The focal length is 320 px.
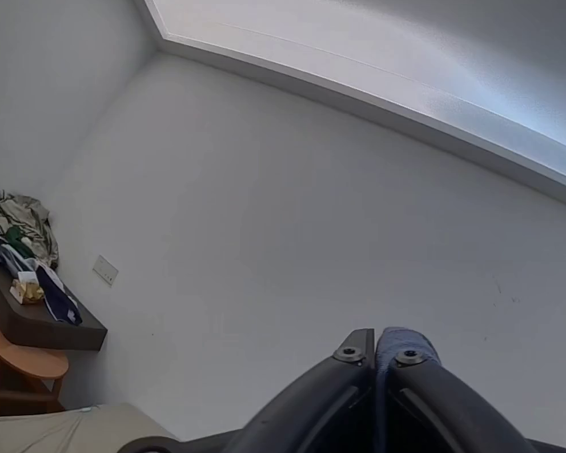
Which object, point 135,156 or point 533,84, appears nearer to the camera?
point 533,84

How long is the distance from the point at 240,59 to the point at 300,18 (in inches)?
17.29

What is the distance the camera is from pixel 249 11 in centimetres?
167.2

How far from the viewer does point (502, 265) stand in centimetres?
123.5

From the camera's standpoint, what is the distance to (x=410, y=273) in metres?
1.331

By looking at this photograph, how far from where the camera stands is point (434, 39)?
119.1cm

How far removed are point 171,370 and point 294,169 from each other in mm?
1139

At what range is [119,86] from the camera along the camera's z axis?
2.040 metres

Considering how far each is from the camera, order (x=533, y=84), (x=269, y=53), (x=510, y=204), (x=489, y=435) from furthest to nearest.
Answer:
1. (x=269, y=53)
2. (x=510, y=204)
3. (x=533, y=84)
4. (x=489, y=435)

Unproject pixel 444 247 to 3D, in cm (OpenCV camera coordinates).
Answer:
(71.0, 10.8, 132.8)

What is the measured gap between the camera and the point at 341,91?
1536mm

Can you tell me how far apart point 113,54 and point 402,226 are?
83.09 inches

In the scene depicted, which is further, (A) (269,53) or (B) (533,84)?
(A) (269,53)

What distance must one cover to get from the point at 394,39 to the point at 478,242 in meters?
1.071

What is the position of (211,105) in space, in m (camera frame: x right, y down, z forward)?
(-0.456, -0.696, 1.858)

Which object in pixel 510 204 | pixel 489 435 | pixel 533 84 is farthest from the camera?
pixel 510 204

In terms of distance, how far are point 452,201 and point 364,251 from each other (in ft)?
1.597

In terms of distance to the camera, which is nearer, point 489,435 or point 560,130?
point 489,435

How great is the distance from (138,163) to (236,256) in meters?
0.865

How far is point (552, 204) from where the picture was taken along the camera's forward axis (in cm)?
124.6

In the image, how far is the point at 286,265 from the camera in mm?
1464

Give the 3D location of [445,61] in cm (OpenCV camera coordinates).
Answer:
(73.5, -78.6, 126.3)

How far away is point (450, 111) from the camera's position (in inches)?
54.64
